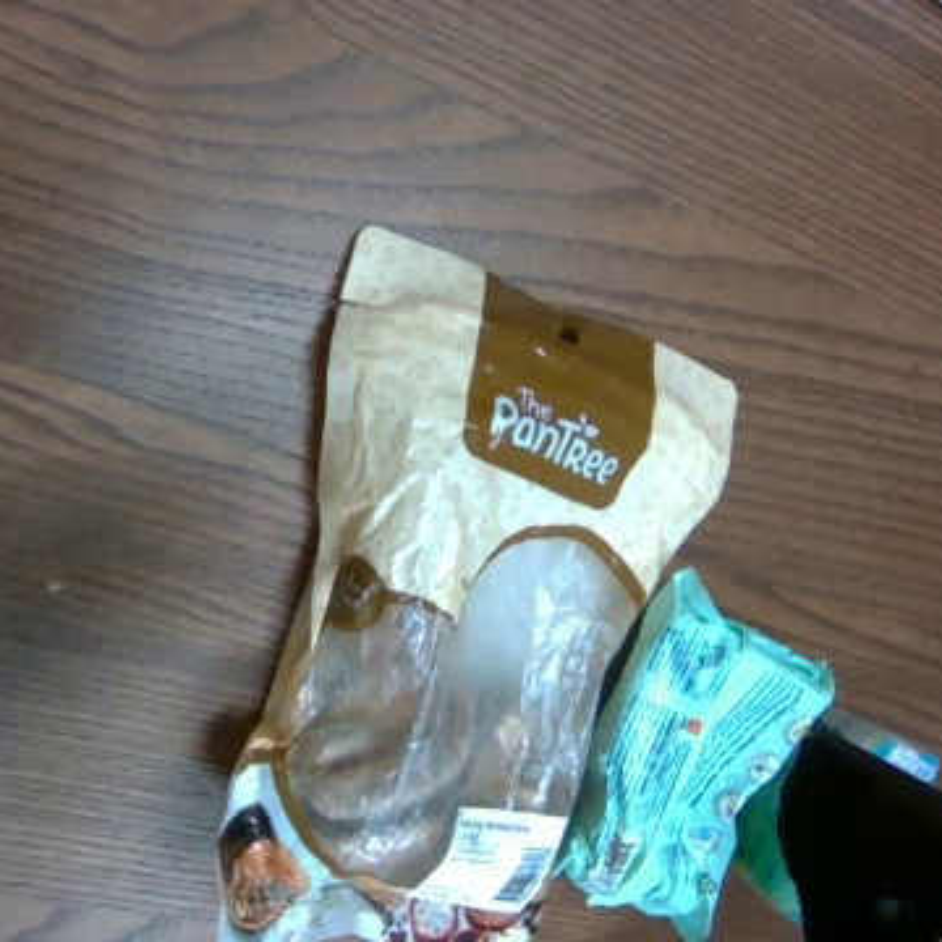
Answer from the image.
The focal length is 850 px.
Mirror the photo across its vertical centre line. From the white printed label at (490, 875), which way is the teal packet at (715, 702) now, left or right?
left

If detections are sorted by top-left-origin y in ascending order, which comes first, the teal packet at (715, 702) or the white printed label at (490, 875)?
the teal packet

If the image were flipped top to bottom before planning, on which side, right or left, would the teal packet at (715, 702) appear?
right

